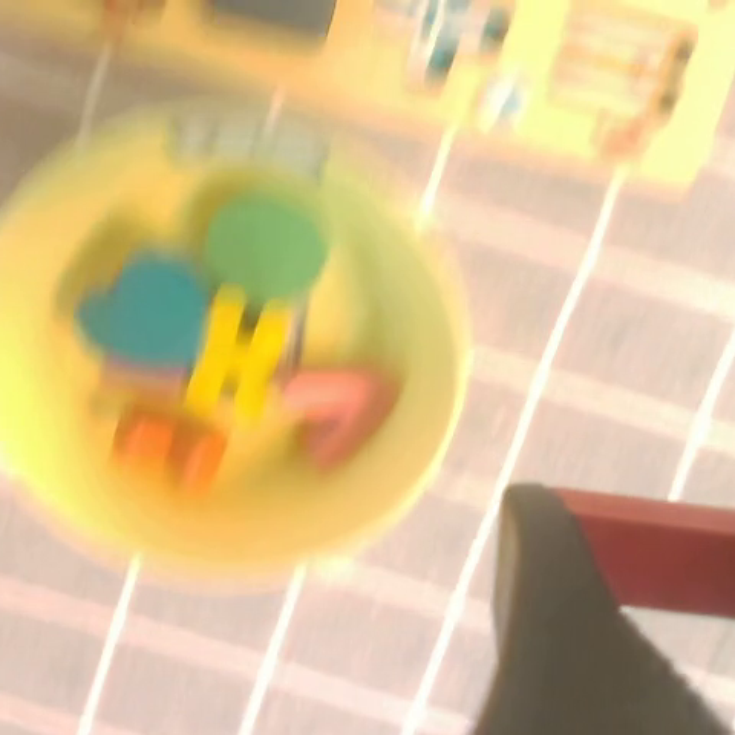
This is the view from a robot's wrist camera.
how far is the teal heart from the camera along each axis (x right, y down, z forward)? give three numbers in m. -0.048, -0.015, 0.245
